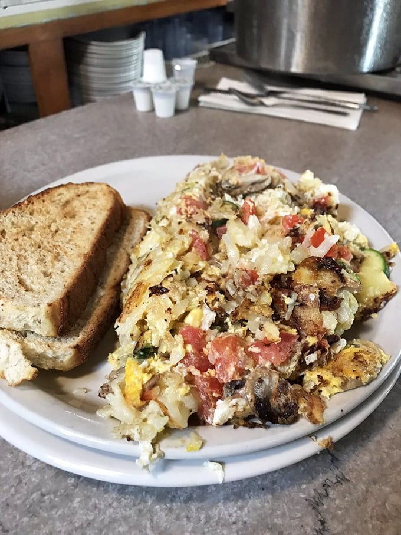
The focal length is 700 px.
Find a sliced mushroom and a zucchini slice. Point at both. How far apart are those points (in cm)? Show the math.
Sliced mushroom: pixel (270, 396), depth ≈ 41.4 cm
Zucchini slice: pixel (374, 283), depth ≈ 48.0 cm
Offset across the image ≈ 10.1 cm
Depth offset = 48.0 - 41.4 = 6.6 cm
Total distance = sqrt(offset across the image^2 + depth offset^2) = sqrt(10.1^2 + 6.6^2) = 12.1 cm
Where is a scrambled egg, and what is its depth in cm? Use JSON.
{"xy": [346, 369], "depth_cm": 42.8}
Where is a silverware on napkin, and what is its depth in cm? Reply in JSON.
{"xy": [260, 101], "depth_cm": 78.5}
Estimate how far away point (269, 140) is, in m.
0.74
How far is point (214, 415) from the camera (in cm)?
42.0
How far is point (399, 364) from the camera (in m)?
0.45
